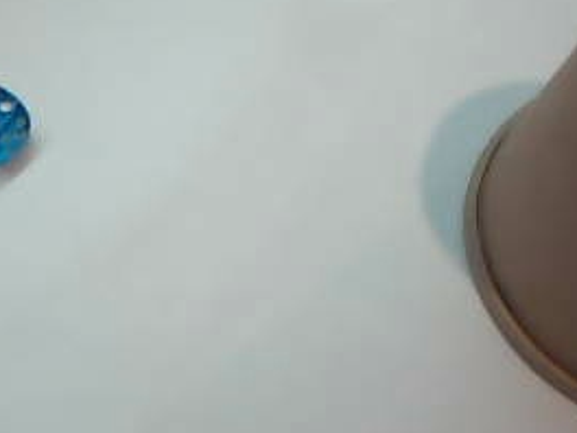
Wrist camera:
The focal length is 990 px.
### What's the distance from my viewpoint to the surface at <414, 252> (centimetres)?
20.2 cm

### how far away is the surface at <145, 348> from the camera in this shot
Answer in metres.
0.187 m

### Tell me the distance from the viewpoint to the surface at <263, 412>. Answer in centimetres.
18.4 cm

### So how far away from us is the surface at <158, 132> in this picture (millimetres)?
209 mm

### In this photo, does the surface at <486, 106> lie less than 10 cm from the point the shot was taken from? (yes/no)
no

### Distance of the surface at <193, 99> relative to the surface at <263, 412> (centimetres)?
6.9 cm

